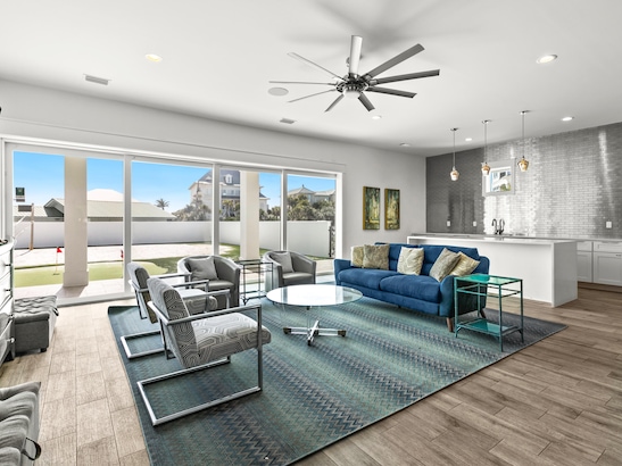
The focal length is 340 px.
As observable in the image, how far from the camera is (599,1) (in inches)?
109

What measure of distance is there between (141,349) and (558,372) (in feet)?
12.4

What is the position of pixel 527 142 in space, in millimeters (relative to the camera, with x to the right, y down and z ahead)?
(4756, -1992, 7459)

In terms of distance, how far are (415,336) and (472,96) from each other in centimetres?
351

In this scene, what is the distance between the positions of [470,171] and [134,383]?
331 inches

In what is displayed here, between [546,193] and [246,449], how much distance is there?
25.7 ft

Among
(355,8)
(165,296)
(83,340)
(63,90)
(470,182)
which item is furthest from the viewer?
(470,182)

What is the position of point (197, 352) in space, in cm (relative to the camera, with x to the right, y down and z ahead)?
(-76, 80, 225)

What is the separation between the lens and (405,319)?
4.28 m

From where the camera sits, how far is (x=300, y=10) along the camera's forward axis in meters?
2.86

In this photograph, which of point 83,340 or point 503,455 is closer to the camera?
point 503,455

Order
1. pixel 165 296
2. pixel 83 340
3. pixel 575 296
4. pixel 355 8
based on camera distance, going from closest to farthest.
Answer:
pixel 165 296 < pixel 355 8 < pixel 83 340 < pixel 575 296

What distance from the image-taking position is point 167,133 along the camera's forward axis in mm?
5394

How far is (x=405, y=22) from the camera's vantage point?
301cm

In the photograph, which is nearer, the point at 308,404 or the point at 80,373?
the point at 308,404

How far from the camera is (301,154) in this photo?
704 centimetres

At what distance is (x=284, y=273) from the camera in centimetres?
543

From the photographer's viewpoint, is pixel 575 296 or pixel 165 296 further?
pixel 575 296

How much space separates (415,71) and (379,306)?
3158 millimetres

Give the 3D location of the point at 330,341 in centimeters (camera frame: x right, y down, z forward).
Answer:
(20, 114, 354)

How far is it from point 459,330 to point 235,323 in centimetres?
268

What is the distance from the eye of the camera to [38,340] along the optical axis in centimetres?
318

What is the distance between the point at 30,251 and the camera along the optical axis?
479 centimetres
